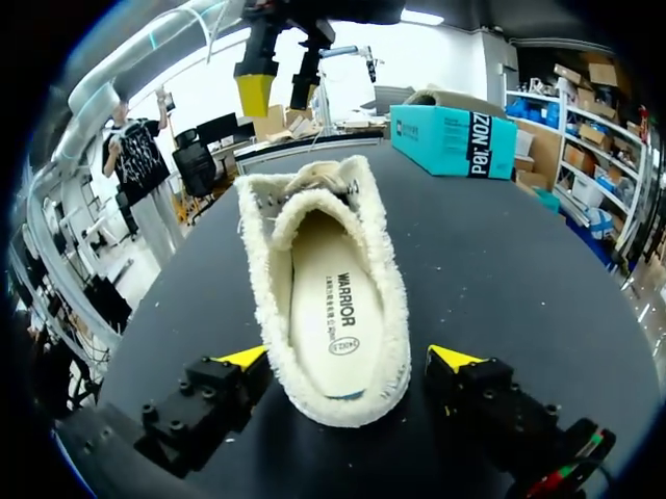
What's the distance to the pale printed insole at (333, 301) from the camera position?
Roughly 0.11 metres.
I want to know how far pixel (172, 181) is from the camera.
Roughly 2.45 metres.
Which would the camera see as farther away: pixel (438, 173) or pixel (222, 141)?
Pixel (222, 141).
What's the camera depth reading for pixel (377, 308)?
Roughly 0.10 metres.
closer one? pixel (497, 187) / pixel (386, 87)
Pixel (497, 187).
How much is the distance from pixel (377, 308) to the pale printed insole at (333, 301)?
Roughly 0.02 metres.
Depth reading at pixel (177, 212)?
Roughly 2.41 metres.
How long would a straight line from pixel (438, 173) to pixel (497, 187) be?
Roughly 0.13 metres.
